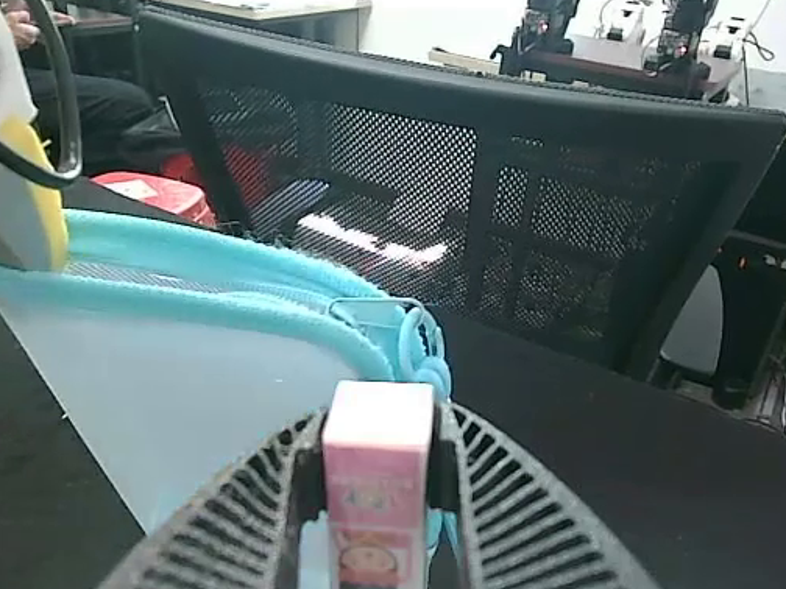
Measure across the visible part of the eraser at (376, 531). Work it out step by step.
Real size ≈ 1.7 cm
Endpoints: (329, 529), (424, 534)
Size in the image = √((424 − 329)² + (534 − 529)²) = 95 px
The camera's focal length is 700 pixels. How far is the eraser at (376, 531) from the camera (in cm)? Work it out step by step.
Distance from the camera = focal length × real size ÷ size in the image = 700 × 1.7 ÷ 95 = 12.5 cm
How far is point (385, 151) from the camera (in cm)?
56.5
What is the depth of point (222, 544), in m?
0.094
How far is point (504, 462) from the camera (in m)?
0.110
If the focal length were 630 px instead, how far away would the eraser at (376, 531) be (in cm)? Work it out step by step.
Distance from the camera = focal length × real size ÷ size in the image = 630 × 1.7 ÷ 95 = 11.3 cm
